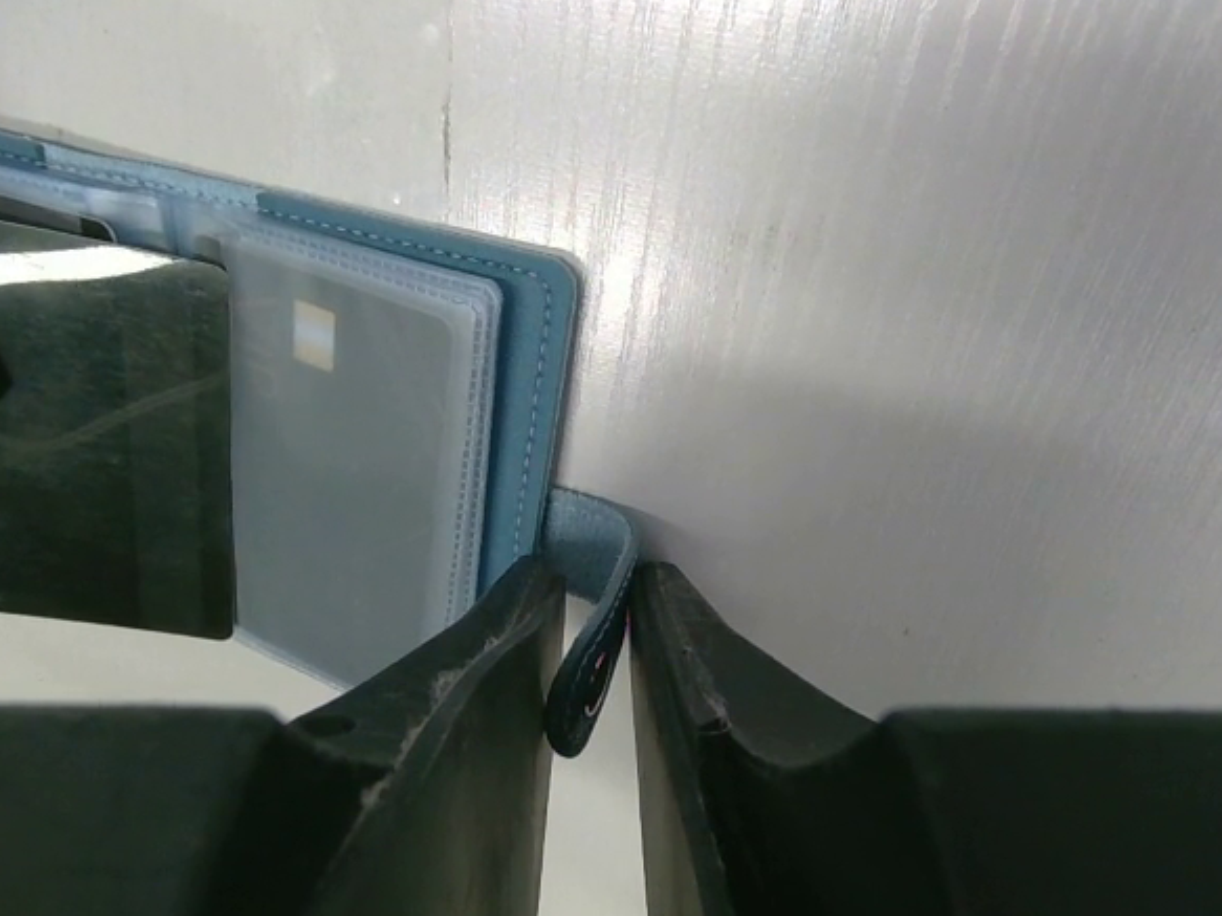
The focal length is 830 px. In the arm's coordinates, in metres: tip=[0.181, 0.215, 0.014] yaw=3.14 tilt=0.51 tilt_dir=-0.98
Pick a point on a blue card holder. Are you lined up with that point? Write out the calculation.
Blue card holder: at (156, 206)
Where the gripper would land: (595, 576)
Offset right in the image ≈ -0.080 m
Offset up in the image ≈ 0.061 m
Image right, in the arm's axes = (cos(yaw), sin(yaw)) = (cos(3.14), sin(3.14)) = (-1.000, 0.002)
Image up, in the arm's axes = (-sin(yaw), cos(yaw)) = (-0.002, -1.000)
Move = offset right × image right + offset up × image up = -0.080 × (-1.000, 0.002) + 0.061 × (-0.002, -1.000) = (0.080, -0.061) m
New position = tip + move = (0.181, 0.215) + (0.080, -0.061) = (0.261, 0.154) m
Distance to move = √(0.080² + (-0.061)²) = 0.101 m
Lined up (within 0.02 m)? 0.101 ≥ 0.02, so no
